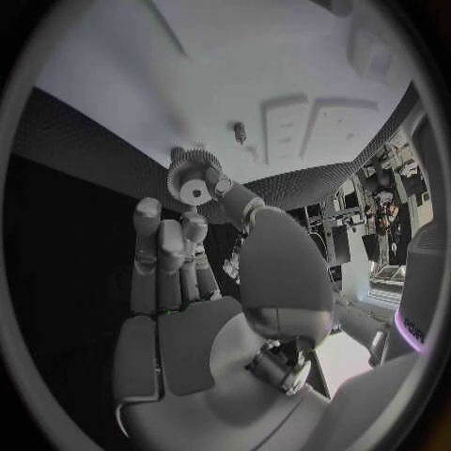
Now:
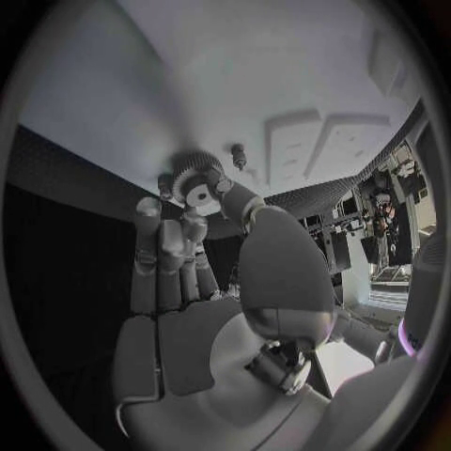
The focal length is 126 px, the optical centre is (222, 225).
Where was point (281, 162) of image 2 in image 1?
[277, 140]
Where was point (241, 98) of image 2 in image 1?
[241, 84]
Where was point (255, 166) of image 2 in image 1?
[254, 143]
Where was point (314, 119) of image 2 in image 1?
[303, 102]
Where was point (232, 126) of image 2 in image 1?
[234, 107]
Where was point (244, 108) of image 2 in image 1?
[244, 92]
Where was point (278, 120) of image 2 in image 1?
[272, 103]
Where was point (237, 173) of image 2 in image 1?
[238, 147]
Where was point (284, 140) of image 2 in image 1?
[278, 120]
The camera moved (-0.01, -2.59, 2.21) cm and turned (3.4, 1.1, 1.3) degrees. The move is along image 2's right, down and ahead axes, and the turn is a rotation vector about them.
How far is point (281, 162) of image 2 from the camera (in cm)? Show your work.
Match in image 1: (277, 140)
Lens distortion: too large to triangulate
Depth by eye: about 14.1 cm
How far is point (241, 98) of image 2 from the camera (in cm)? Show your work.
Match in image 1: (241, 84)
Lens distortion: too large to triangulate
Depth by eye: about 7.1 cm
